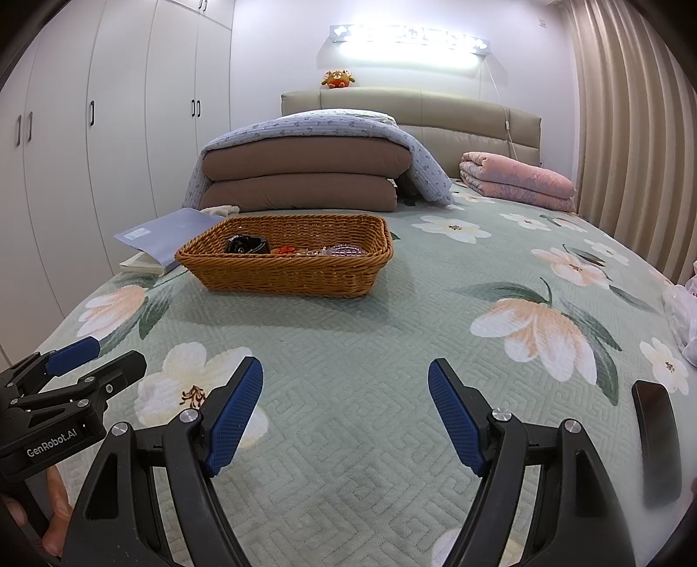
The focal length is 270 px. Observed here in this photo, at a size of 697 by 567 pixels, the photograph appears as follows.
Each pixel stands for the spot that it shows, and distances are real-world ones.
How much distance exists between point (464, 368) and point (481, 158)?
1.28 meters

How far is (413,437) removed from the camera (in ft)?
0.55

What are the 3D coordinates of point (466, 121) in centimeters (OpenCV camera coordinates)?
(79.7, -112.5, 139.8)

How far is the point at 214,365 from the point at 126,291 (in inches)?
11.53

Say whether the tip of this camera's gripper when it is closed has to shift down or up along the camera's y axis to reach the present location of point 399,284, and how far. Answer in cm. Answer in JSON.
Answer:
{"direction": "up", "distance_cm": 4.5}

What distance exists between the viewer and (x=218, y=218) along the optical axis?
1.935 ft

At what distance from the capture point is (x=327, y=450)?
0.16 metres

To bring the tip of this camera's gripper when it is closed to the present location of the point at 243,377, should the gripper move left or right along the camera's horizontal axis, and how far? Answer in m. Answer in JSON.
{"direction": "left", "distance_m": 0.041}

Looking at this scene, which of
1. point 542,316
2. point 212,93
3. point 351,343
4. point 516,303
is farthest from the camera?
point 212,93

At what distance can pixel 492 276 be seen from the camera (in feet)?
1.25

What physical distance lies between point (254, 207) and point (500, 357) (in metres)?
0.73

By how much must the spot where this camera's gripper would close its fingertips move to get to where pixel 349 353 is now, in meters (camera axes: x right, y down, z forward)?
(0.001, 0.023, 0.119)

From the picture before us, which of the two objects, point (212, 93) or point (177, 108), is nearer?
point (177, 108)

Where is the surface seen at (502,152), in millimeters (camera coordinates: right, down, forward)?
(1072, -952, 1438)

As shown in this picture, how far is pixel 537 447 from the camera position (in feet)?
0.19

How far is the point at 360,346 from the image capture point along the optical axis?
0.838ft

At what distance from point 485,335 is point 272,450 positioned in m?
0.24

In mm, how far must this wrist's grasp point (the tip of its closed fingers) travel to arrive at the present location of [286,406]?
98

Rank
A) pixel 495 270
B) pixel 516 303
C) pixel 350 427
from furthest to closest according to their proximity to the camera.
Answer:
pixel 495 270, pixel 516 303, pixel 350 427

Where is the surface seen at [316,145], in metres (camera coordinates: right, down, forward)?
(-0.084, -0.403, 0.662)

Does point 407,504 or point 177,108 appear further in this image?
point 177,108

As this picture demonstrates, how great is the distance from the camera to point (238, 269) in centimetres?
30.7

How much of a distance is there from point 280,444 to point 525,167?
1.47 m

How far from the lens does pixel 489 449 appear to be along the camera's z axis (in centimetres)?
6.1

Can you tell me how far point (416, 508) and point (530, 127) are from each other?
2181 mm

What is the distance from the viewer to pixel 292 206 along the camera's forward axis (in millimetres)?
735

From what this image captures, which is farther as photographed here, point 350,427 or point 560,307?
point 560,307
